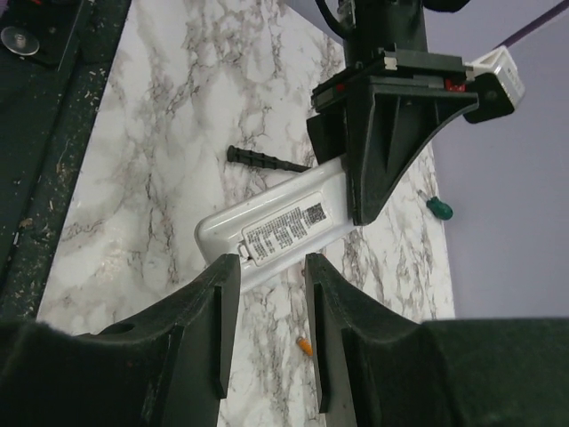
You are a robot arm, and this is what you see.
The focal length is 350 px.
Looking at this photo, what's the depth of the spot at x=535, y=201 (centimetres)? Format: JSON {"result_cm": 65.6}
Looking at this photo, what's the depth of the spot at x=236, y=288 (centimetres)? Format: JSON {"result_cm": 13.6}
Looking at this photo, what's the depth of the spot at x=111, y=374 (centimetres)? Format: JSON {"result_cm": 4.6}
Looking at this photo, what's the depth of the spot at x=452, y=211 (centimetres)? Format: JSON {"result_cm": 75.6}
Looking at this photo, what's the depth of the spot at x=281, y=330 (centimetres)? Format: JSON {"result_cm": 44.0}
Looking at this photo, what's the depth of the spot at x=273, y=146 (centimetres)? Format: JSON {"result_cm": 51.9}
